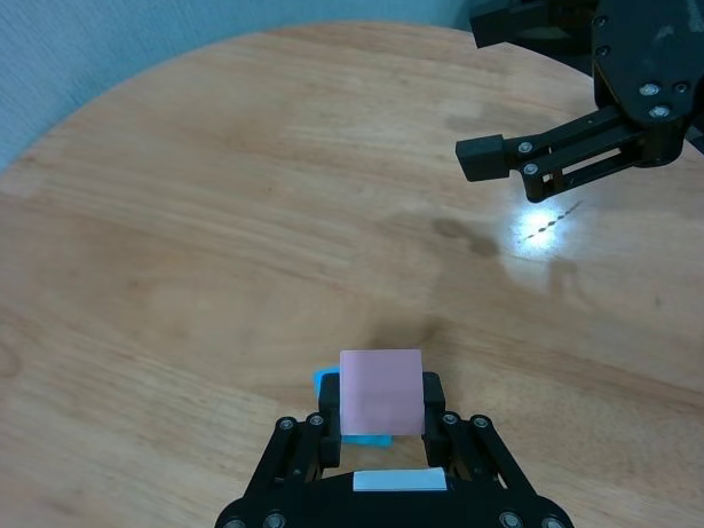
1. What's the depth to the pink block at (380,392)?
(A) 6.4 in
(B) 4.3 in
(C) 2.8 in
(A) 6.4 in
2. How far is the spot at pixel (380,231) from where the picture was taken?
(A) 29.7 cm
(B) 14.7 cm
(A) 29.7 cm
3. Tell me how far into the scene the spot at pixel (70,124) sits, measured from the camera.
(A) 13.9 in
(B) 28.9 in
(A) 13.9 in
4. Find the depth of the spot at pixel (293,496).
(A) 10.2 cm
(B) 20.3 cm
(A) 10.2 cm
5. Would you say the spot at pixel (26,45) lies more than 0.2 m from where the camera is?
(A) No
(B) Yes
(B) Yes
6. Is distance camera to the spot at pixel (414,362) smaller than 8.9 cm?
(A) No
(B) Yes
(A) No
